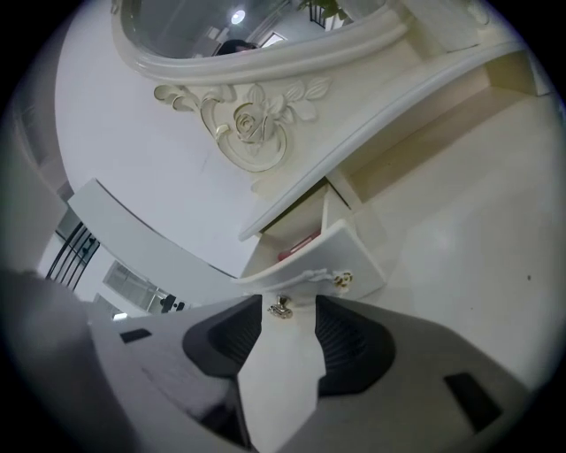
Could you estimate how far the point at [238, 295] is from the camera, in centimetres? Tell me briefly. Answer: The z-distance from the camera to the point at [238, 295] is 84.3 cm.
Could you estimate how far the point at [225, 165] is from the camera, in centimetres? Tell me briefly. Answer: The z-distance from the camera to the point at [225, 165] is 29.0 cm.
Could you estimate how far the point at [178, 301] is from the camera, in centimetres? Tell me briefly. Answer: The z-distance from the camera to the point at [178, 301] is 148.0 cm.
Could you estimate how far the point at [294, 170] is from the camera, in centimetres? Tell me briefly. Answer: The z-distance from the camera to the point at [294, 170] is 23.9 cm.
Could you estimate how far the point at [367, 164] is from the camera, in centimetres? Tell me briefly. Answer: The z-distance from the camera to the point at [367, 164] is 19.8 cm.
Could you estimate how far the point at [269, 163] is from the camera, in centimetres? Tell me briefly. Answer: The z-distance from the camera to the point at [269, 163] is 23.5 cm.
